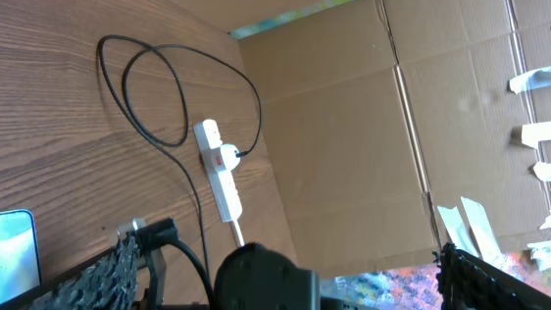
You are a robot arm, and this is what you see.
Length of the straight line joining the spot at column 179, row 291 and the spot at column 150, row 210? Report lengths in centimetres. About 13.0 centimetres.
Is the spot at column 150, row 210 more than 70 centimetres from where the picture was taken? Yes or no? No
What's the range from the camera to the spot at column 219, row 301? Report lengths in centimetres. 20.2 centimetres or so.
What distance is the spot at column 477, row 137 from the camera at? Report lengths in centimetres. Depth: 88.3 centimetres.
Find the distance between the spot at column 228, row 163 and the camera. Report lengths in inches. I'd estimate 24.1 inches.
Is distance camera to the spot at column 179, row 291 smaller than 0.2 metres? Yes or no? No
